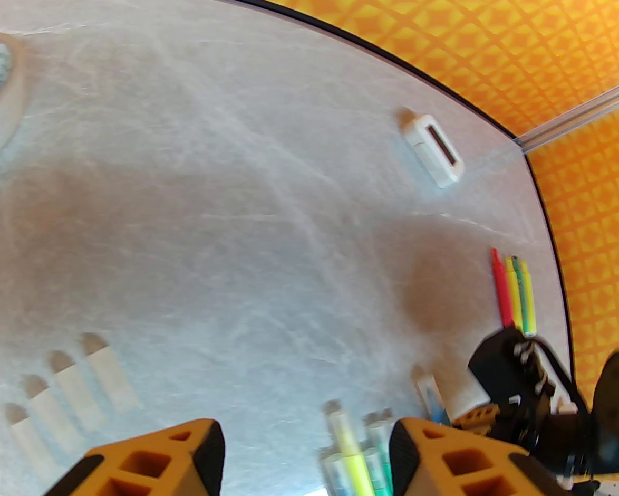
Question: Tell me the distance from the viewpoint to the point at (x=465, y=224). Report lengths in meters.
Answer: 0.415 meters

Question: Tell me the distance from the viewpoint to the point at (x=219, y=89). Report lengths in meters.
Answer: 0.266 meters

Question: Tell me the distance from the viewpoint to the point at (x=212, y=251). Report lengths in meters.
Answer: 0.225 meters

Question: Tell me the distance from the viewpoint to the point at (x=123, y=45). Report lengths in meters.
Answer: 0.225 meters

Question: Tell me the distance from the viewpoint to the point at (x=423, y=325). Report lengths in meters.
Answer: 0.317 meters

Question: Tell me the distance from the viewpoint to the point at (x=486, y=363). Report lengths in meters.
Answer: 0.208 meters

